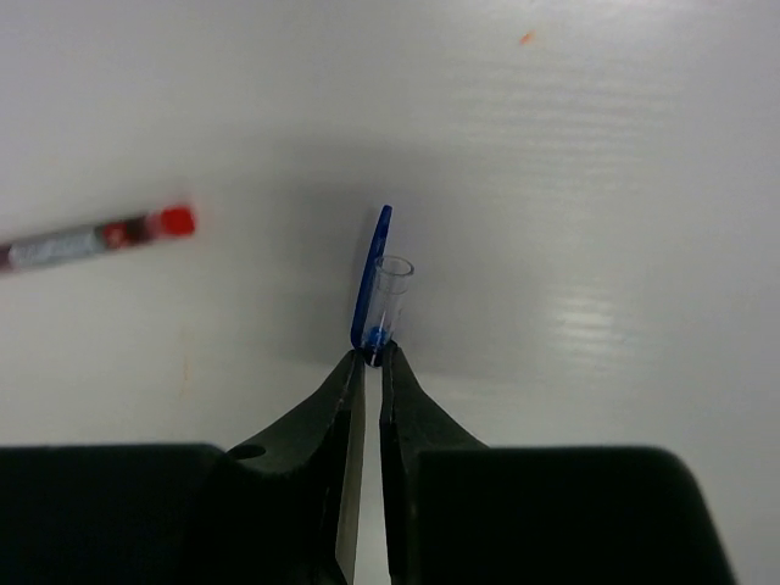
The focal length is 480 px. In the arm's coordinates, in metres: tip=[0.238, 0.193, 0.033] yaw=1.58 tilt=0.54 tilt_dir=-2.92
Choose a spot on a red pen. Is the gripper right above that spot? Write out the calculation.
Red pen: pixel (172, 222)
Going straight down, the gripper lands at: (379, 346)
Gap right in the image: about -0.060 m
Gap up in the image: about 0.042 m
Image right, in the arm's axes = (cos(yaw), sin(yaw)) = (cos(1.58), sin(1.58)) = (-0.009, 1.000)
Image up, in the arm's axes = (-sin(yaw), cos(yaw)) = (-1.000, -0.009)
Move = gap right * image right + gap up * image up = -0.060 * (-0.009, 1.000) + 0.042 * (-1.000, -0.009) = (-0.041, -0.060) m
Target = tip + move = (0.238, 0.193) + (-0.041, -0.060) = (0.197, 0.133) m
Length of the move = sqrt((-0.041)^2 + (-0.060)^2) = 0.073 m
Lined up (within 0.02 m)? 0.073 >= 0.02, so no
